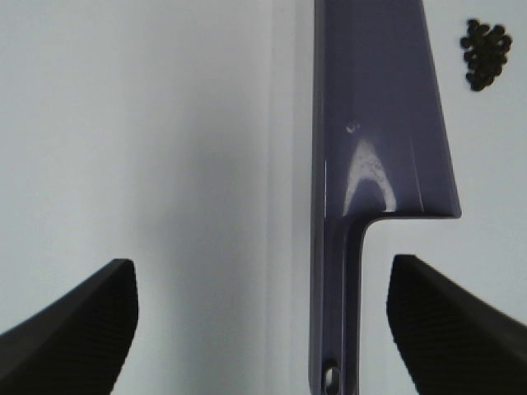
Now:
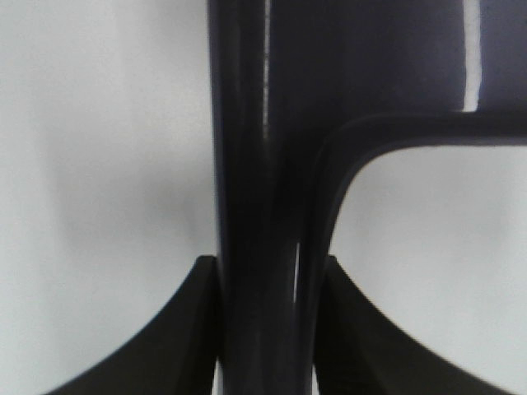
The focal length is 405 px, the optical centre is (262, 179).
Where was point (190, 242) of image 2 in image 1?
[267, 272]
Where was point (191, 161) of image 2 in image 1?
[270, 225]
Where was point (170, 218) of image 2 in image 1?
[257, 258]
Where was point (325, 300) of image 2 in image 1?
on the gripper
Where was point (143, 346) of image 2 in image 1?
on the gripper
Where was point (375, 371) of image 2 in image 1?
on the gripper
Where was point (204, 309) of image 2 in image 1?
on the gripper
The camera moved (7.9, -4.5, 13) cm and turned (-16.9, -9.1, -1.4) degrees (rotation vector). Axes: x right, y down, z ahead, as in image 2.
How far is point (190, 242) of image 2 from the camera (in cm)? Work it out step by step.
Match in image 1: (267, 272)
Lens distortion: small
Without the rotation = (267, 272) rotated by (16.9, 9.1, 1.4) degrees = (331, 152)
Shift in x = 331 - 190 = 141 px
Pixels from centre = 331 - 262 = 69 px
Depth = (focal length * move right - pixels from centre * move ahead) / shift = (405 * 7.9 - 69 * 13) / 141 = (3199.5 - 897) / 141 = 2302.5 / 141 = 16.3 cm
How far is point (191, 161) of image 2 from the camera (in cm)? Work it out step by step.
Match in image 1: (270, 225)
Lens distortion: small
Without the rotation = (270, 225) rotated by (16.9, 9.1, 1.4) degrees = (336, 105)
Shift in x = 336 - 191 = 145 px
Pixels from centre = 336 - 262 = 74 px
Depth = (focal length * move right - pixels from centre * move ahead) / shift = (405 * 7.9 - 74 * 13) / 145 = (3199.5 - 962) / 145 = 2237.5 / 145 = 15.4 cm
